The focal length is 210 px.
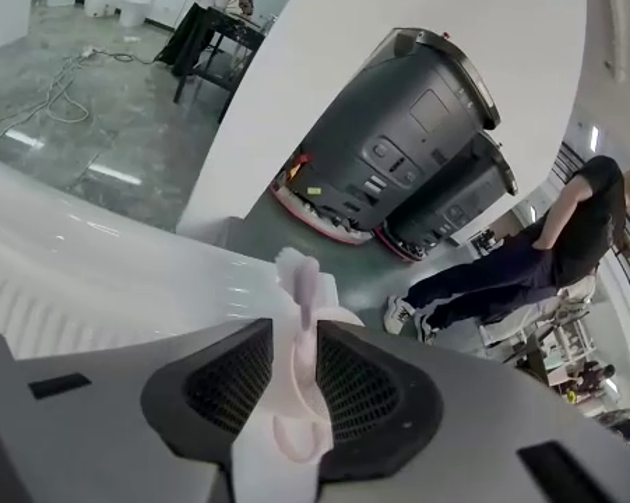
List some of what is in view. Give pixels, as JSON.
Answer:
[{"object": "pale toothbrush", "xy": [299, 287]}]

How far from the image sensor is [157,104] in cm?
119.1

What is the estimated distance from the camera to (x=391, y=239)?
1522 mm

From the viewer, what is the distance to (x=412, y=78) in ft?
1.953

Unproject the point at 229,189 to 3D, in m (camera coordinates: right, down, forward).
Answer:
(-0.311, -0.224, 0.708)

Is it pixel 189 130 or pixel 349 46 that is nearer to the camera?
pixel 349 46

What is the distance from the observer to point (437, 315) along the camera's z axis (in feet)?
4.119

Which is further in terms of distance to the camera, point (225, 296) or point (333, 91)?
point (333, 91)

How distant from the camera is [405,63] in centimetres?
58.3

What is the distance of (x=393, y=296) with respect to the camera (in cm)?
128.5

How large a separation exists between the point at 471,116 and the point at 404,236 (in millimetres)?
934

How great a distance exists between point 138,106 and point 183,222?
1.241m

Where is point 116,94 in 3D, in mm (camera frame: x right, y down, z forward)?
(-1568, -1208, 958)

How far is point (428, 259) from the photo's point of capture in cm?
219.9

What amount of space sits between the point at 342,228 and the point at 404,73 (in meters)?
0.783

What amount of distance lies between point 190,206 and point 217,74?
1.569 m

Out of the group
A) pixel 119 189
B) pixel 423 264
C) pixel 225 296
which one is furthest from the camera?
pixel 423 264

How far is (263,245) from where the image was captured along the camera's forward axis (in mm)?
906
